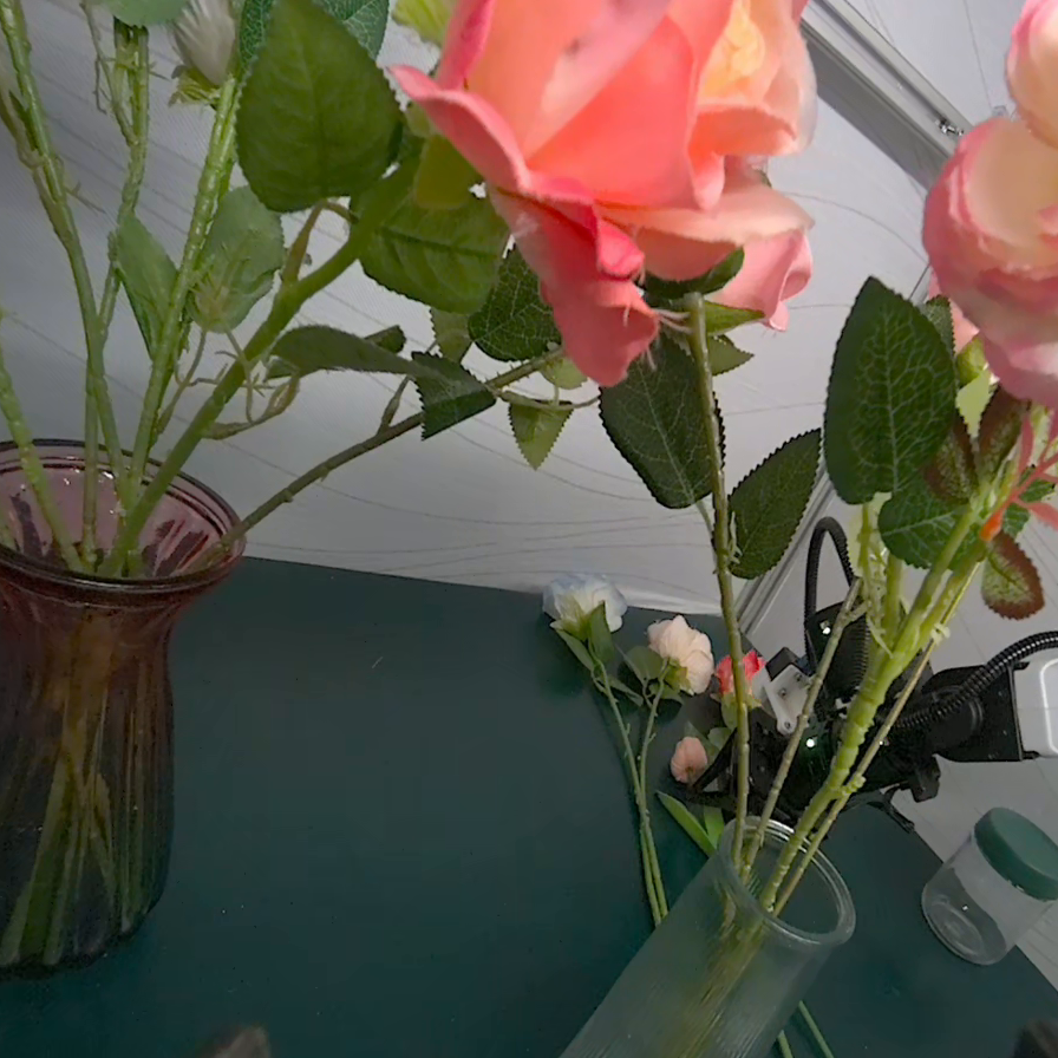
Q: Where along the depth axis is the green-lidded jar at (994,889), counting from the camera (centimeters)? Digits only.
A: 69
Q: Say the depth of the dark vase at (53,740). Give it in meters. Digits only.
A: 0.32
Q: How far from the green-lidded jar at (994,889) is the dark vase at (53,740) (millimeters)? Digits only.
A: 682
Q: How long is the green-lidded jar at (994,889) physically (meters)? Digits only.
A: 0.13
